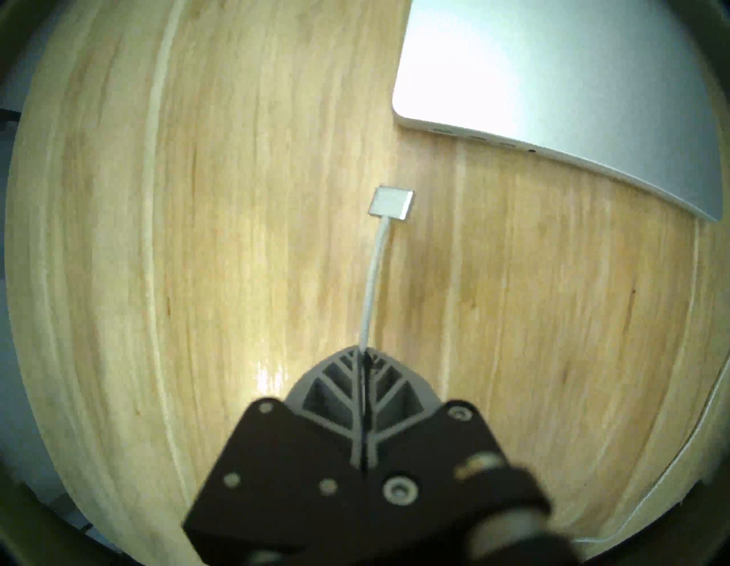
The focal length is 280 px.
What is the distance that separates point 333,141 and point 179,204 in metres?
0.107

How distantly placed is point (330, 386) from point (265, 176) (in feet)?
0.411

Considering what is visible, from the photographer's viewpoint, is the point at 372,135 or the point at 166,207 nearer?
the point at 372,135

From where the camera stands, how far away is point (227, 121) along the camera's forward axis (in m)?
0.157

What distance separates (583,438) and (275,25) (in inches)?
12.78

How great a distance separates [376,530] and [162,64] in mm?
269

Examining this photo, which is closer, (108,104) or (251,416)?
(251,416)

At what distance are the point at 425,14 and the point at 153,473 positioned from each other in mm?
388

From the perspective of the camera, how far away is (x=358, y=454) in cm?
6.3

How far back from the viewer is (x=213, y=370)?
0.176 metres

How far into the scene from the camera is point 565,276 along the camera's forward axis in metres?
0.140

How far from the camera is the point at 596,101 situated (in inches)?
4.45

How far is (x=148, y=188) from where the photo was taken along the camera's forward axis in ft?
0.556

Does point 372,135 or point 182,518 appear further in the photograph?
point 182,518

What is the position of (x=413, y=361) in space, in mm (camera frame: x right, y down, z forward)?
(30, 49, 157)

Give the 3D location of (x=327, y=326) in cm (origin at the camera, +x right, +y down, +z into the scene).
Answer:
(-2.0, 2.9, 16.1)

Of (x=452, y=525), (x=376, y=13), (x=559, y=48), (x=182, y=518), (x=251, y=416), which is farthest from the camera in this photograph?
(x=182, y=518)

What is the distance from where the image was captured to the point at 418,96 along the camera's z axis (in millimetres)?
125

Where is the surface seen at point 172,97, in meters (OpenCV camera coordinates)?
(-0.127, -0.120, 0.161)

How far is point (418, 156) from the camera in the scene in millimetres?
144

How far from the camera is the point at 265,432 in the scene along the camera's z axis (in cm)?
6.6

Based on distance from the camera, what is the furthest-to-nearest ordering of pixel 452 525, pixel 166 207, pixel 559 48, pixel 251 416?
pixel 166 207
pixel 559 48
pixel 251 416
pixel 452 525

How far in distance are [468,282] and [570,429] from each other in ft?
0.384
